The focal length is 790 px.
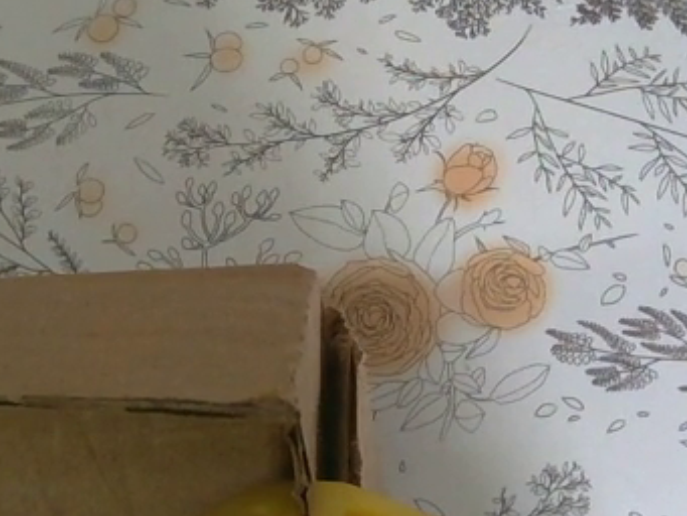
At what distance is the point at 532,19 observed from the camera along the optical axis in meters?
0.27

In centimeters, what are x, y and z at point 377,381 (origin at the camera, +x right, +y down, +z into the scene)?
(1.1, 3.9, 25.5)

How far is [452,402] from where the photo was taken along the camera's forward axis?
0.25 m

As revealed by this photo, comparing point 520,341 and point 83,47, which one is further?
point 83,47

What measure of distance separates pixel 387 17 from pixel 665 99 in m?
0.10

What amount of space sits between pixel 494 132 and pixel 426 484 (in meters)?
0.12

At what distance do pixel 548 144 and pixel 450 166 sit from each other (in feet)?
0.11

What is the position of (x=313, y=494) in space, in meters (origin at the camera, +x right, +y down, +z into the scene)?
(-0.003, 0.026, 0.087)

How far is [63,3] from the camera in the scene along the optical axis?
27.9 centimetres

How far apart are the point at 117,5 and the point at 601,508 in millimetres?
234

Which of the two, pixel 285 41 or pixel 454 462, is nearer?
pixel 454 462

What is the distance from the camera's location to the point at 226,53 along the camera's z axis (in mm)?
273

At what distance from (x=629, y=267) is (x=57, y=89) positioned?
0.20 meters

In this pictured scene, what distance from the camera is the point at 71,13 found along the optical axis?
278 mm

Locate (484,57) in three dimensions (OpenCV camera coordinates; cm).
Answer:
(4.8, -6.8, 26.8)

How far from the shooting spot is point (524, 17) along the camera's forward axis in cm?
26.9

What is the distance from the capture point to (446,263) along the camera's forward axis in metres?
0.26

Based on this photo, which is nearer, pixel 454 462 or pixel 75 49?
pixel 454 462

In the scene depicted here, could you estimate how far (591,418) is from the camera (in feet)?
0.82

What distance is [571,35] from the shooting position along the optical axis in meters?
0.27

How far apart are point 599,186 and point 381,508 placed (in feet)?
0.65
